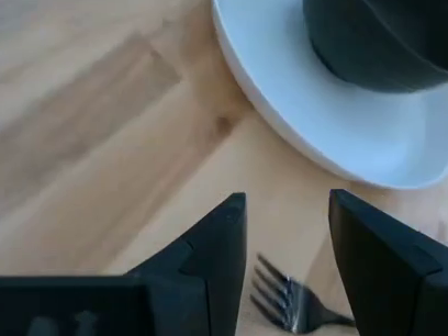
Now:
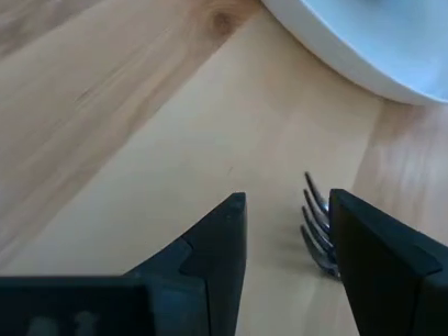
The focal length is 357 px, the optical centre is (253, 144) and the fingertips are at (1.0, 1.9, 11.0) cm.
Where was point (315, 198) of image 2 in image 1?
[275, 275]
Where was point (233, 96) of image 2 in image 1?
[227, 184]
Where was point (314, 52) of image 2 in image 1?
[294, 146]
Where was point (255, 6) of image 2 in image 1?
[249, 109]
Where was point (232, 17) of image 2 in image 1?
[230, 119]
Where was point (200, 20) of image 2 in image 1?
[206, 124]
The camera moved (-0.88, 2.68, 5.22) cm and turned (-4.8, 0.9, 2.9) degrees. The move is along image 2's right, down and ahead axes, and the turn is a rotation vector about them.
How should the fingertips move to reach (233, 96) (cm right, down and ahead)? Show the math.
Match in image 1: (227, 184)
Lens distortion: small
Corrected for the turn = (227, 184) rotated by (4.8, -0.9, -2.9) degrees = (223, 155)
Disparity in y = 155 − 96 = 59 px
Pixels from centre = 155 − 144 = 11 px
Depth = (focal length × move down − pixels from centre × move ahead) / disparity = (357 × 2.68 − 11 × 5.22) / 59 = (956.76 − 57.42) / 59 = 899.34 / 59 = 15.2 cm
Right of the camera = (x − centre x) × depth / focal length = (233 − 253) × 15.2 / 357 = -0.9 cm
Down from the camera = (y − centre y) × depth / focal length = (96 − 144) × 15.2 / 357 = -2.0 cm
From the fingertips = (right, down, depth) − fingertips = (-0.9, -2.0, 15.2) − (1.0, 1.9, 11.0) = (-1.9, -3.9, 4.2) cm
Would closing now pinch that exact spot? no
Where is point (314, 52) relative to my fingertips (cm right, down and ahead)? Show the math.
Match in image 1: (294, 146)
Lens distortion: small
Corrected for the turn = (294, 146) rotated by (4.8, -0.9, -2.9) degrees = (288, 114)
Disparity in y = 114 − 52 = 62 px
Pixels from centre = 114 − 144 = -30 px
Depth = (focal length × move down − pixels from centre × move ahead) / disparity = (357 × 2.68 − (-30) × 5.22) / 62 = (956.76 − (-156.6)) / 62 = 1113.36 / 62 = 18.0 cm
Right of the camera = (x − centre x) × depth / focal length = (314 − 253) × 18.0 / 357 = 3.1 cm
Down from the camera = (y − centre y) × depth / focal length = (52 − 144) × 18.0 / 357 = -4.6 cm
From the fingertips = (right, down, depth) − fingertips = (3.1, -4.6, 18.0) − (1.0, 1.9, 11.0) = (2.1, -6.5, 7.0) cm
Would closing now pinch that exact spot? no
